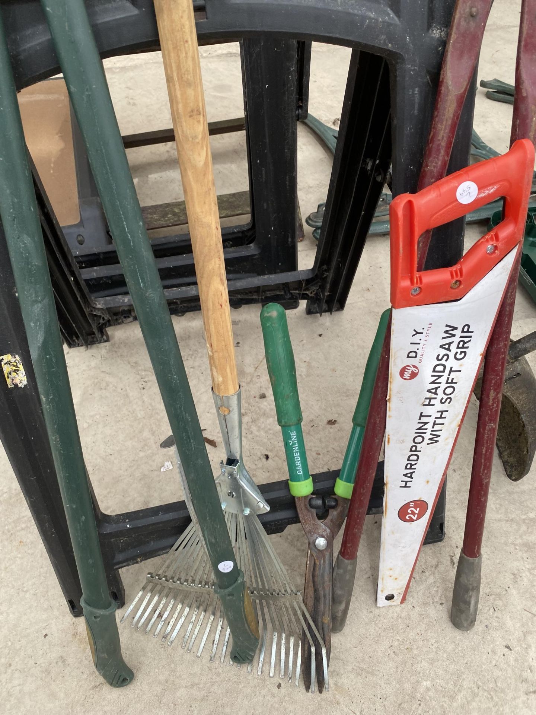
### In the actual world, the metal rake tine at <259, 609> is how far from the fan rake head at <204, 610>? No need to be exact.
0.1 m

### Estimate the fan rake head at <204, 610>'s real width, not how big it looks in the image. No need to be exact.
0.3 m

